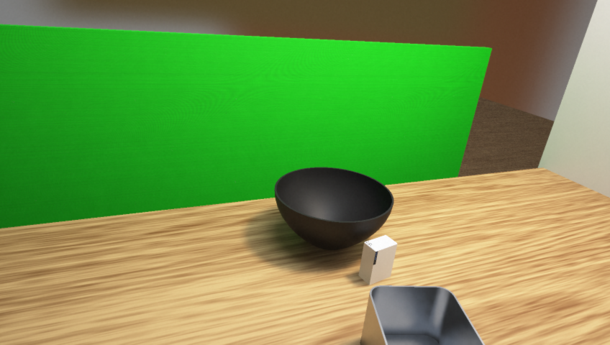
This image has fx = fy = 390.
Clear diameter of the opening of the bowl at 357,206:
166 mm
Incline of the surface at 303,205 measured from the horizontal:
49 degrees
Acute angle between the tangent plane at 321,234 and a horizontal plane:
67 degrees
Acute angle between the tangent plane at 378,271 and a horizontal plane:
90 degrees
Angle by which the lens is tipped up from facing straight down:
66 degrees
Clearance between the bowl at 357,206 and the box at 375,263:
11 mm
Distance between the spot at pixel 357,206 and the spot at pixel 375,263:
147 mm
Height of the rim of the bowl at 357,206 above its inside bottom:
75 mm
